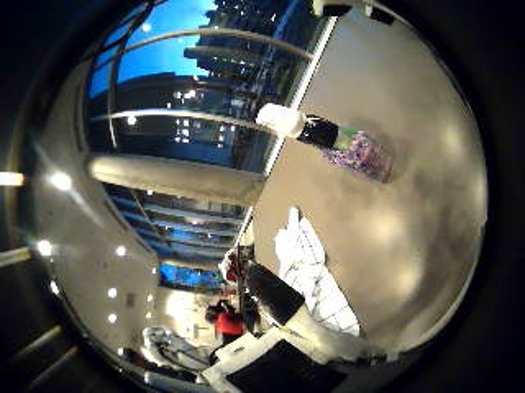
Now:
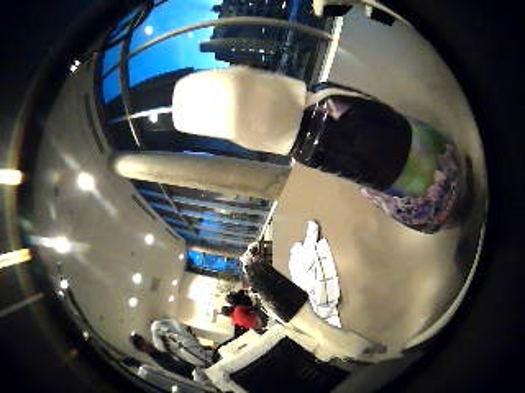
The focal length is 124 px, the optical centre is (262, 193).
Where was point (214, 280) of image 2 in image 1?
[190, 295]
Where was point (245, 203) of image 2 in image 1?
[218, 212]
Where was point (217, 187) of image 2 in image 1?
[194, 193]
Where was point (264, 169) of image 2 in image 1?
[240, 176]
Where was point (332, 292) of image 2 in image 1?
[319, 254]
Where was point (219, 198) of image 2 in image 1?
[191, 207]
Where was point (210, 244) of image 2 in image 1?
[183, 257]
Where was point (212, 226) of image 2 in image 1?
[185, 238]
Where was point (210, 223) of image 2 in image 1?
[183, 234]
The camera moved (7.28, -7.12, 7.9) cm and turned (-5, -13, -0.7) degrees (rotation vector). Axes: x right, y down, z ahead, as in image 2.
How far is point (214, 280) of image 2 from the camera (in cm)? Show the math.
Match in image 1: (190, 295)
Lens distortion: too large to triangulate
Depth: about 517.7 cm
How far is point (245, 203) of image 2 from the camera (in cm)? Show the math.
Match in image 1: (218, 212)
Lens distortion: small
Without the rotation = (218, 212) rotated by (5, 13, 0.7) degrees = (248, 200)
Disparity in x = 248 - 245 = 3 px, too small to triangulate
Depth: about 365.4 cm
